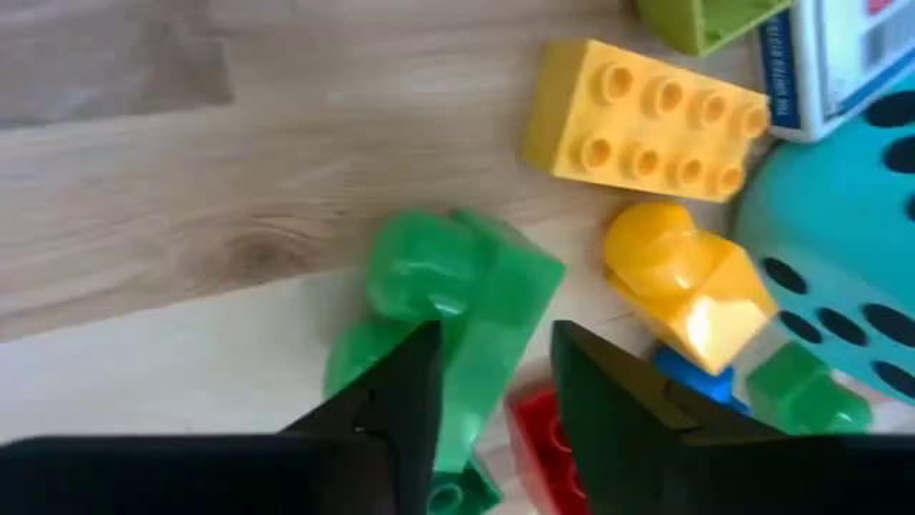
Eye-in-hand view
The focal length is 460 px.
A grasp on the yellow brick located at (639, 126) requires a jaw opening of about 3.1 cm.
